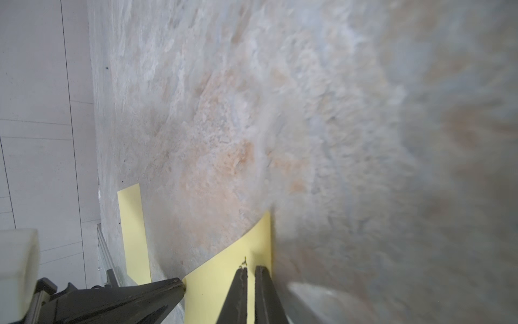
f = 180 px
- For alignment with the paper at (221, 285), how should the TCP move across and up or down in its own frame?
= left 2.1 centimetres, down 3.7 centimetres
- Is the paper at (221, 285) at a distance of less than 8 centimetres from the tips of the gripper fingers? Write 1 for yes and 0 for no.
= 1
